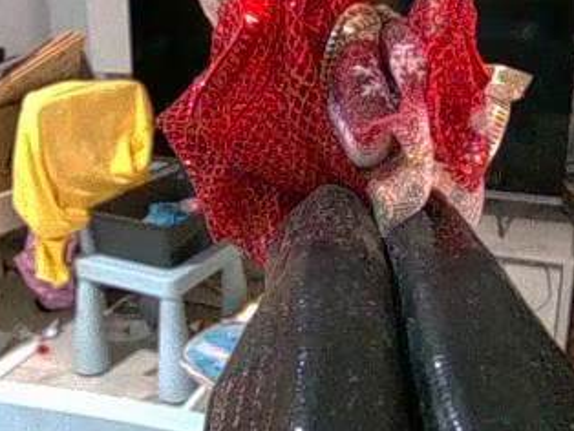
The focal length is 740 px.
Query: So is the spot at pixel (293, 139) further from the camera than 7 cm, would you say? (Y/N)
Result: Y
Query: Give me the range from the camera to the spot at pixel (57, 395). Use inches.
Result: 19.8
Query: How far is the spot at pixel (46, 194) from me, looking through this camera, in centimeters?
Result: 144.4
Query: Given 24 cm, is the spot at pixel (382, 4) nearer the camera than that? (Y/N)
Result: Y
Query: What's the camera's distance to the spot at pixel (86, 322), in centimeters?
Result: 156.2
